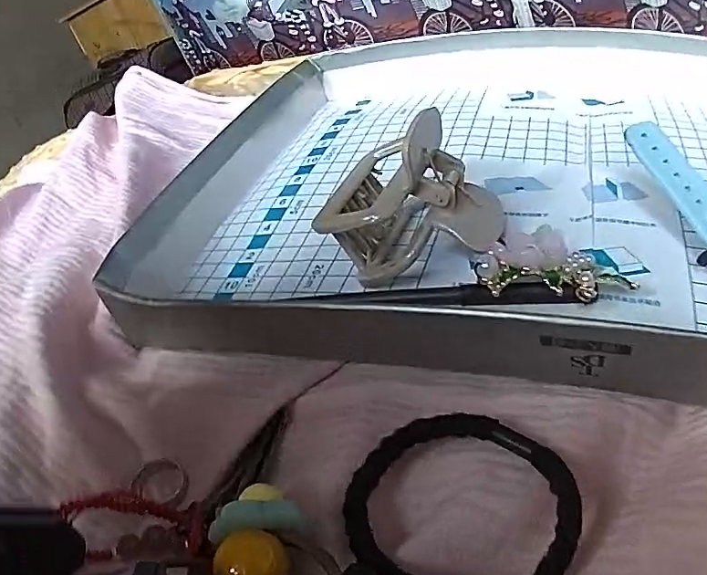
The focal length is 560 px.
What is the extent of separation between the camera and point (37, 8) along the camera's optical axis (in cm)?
194.1

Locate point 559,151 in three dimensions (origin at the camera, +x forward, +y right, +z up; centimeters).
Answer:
(24.5, 9.6, 6.7)

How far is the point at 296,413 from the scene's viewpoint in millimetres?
166

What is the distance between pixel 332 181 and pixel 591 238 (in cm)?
13.1

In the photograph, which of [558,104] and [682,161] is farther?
[558,104]

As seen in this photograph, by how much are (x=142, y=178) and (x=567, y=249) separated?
23.0cm

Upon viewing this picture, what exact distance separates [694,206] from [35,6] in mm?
2562

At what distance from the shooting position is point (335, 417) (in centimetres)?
16.0

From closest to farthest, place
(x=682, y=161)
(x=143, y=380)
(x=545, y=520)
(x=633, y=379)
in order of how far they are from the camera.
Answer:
(x=545, y=520) → (x=633, y=379) → (x=682, y=161) → (x=143, y=380)

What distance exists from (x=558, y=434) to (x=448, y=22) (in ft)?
3.09

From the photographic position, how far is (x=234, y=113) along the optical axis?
40.5cm

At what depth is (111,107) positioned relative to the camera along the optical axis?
1223 mm

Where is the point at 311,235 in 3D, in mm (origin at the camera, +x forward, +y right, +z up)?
(244, -18, 23)

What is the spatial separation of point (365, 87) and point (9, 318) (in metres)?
0.26

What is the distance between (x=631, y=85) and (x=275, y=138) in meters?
0.21

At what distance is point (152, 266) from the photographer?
24.0 cm

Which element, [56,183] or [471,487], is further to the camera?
[56,183]

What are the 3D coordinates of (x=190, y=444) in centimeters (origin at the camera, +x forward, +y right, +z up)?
(16.6, -5.1, -4.9)

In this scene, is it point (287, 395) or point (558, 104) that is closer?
point (287, 395)

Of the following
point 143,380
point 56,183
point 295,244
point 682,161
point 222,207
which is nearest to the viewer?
point 682,161

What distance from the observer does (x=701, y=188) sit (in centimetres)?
16.5

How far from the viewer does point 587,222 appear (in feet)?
0.65

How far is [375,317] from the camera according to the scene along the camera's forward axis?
0.511 feet
